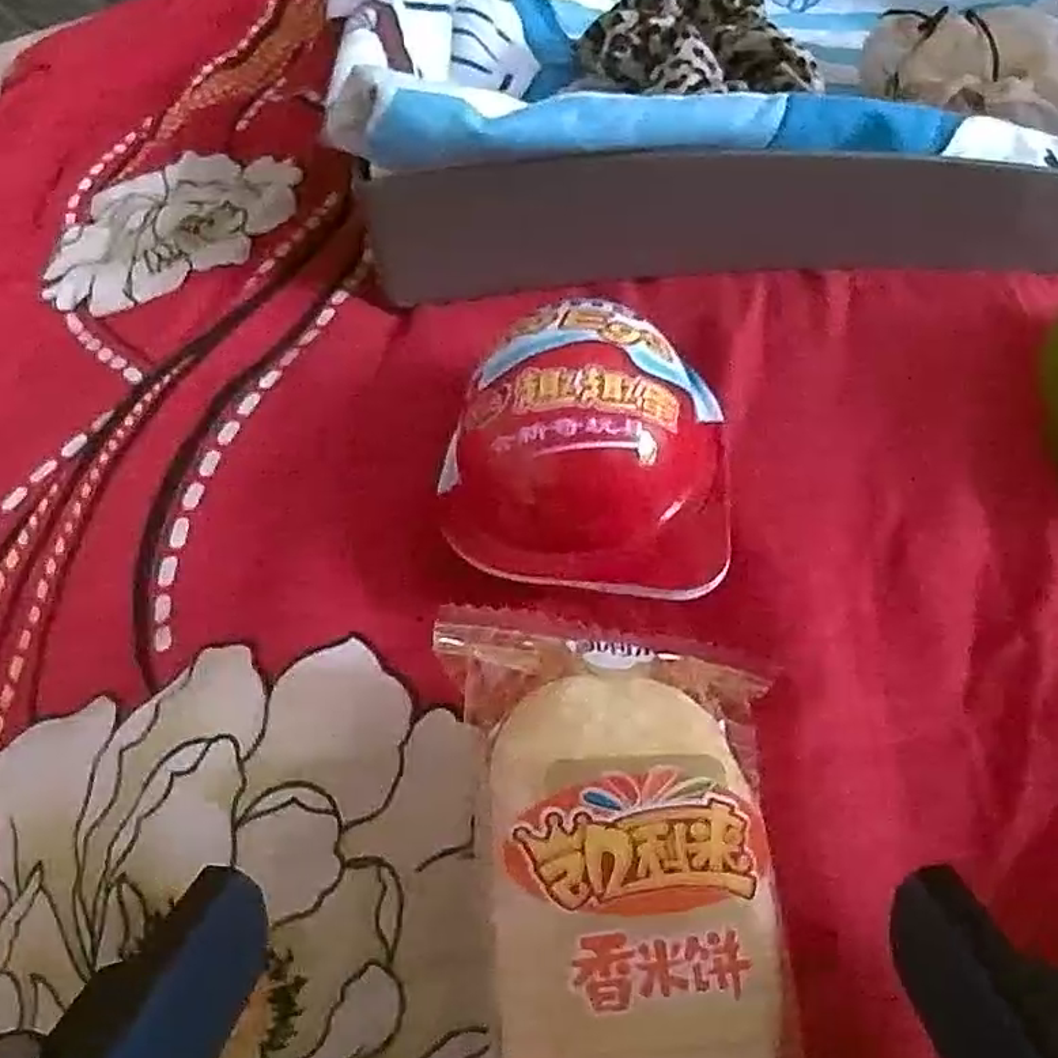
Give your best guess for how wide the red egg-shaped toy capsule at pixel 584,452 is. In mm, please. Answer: Around 48 millimeters
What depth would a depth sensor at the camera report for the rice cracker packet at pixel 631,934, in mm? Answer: Around 102 millimeters
